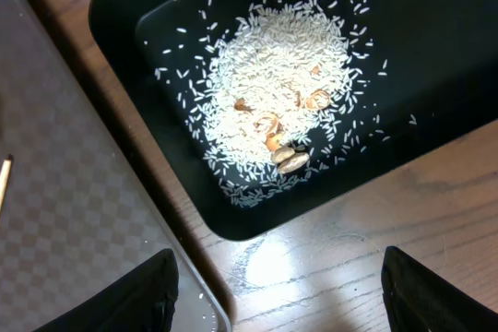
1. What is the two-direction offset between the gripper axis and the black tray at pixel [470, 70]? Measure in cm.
Right by 14.6 cm, up by 4.3 cm.
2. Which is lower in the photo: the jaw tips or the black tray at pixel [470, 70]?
The jaw tips.
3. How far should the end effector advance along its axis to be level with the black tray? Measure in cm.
16.1 cm.
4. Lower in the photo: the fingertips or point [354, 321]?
Point [354, 321].
